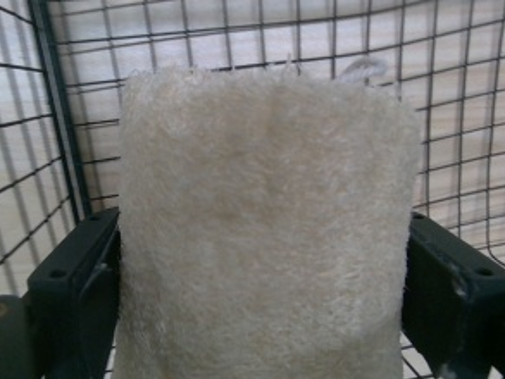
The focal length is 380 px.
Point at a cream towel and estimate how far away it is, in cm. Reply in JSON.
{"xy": [264, 250], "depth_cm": 6.6}
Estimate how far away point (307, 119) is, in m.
0.06
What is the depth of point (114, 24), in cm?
12.4
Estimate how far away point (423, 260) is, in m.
0.08
